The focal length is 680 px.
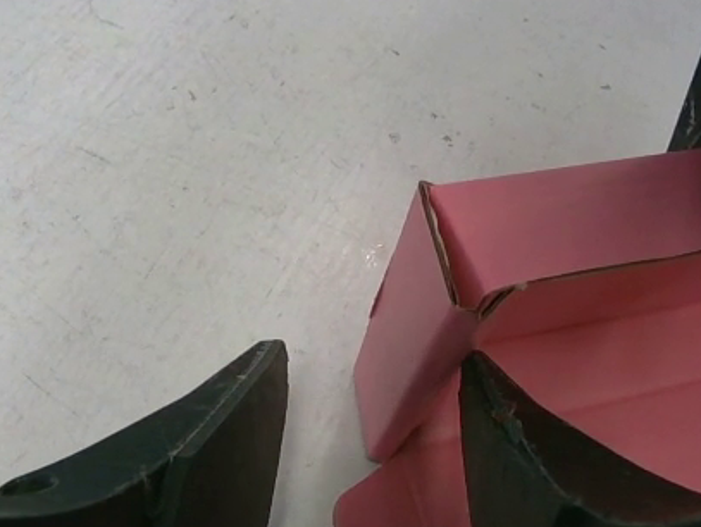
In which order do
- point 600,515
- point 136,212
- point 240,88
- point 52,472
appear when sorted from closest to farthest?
point 600,515 → point 52,472 → point 136,212 → point 240,88

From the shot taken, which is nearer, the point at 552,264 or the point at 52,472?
the point at 52,472

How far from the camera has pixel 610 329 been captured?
20.1 centimetres

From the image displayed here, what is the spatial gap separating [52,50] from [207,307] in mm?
101

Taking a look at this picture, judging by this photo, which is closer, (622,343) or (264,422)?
(264,422)

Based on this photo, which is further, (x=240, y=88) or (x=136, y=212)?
(x=240, y=88)

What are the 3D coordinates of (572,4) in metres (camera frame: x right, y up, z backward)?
(0.090, 0.105, -0.270)

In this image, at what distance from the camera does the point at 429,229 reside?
117 millimetres

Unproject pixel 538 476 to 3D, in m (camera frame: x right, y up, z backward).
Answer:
(0.022, -0.025, -0.077)

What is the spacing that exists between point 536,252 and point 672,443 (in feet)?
0.363

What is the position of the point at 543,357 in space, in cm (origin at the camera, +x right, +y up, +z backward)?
(5.6, -2.7, -19.3)

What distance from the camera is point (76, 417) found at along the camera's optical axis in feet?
0.542

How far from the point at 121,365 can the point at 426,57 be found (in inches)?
5.81

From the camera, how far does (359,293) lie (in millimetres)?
193

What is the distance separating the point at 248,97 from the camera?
22.1 centimetres

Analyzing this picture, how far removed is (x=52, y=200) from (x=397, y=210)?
0.098m

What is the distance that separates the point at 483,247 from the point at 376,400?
63 mm

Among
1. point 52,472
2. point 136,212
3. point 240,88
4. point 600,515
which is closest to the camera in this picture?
point 600,515

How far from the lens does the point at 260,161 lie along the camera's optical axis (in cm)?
21.0

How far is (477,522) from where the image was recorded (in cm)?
11.2

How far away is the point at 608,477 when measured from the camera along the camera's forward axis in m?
0.076

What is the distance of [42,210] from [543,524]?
169 millimetres

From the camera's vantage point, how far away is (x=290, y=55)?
9.16 inches
